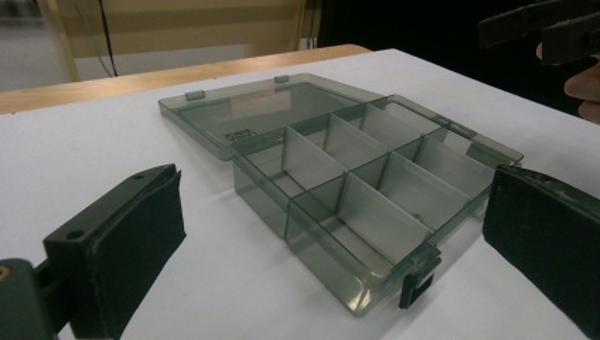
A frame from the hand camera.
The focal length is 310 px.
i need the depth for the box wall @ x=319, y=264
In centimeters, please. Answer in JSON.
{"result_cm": 17.3}
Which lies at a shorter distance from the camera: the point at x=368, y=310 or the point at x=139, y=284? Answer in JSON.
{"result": "point at x=139, y=284"}
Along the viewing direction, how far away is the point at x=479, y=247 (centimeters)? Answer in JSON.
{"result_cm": 21.8}
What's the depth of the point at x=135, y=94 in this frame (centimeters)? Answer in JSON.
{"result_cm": 33.4}
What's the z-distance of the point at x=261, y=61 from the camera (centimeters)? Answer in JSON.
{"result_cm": 52.5}
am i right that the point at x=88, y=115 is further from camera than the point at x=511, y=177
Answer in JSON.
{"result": true}
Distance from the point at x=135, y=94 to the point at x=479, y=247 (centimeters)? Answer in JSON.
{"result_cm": 35.7}
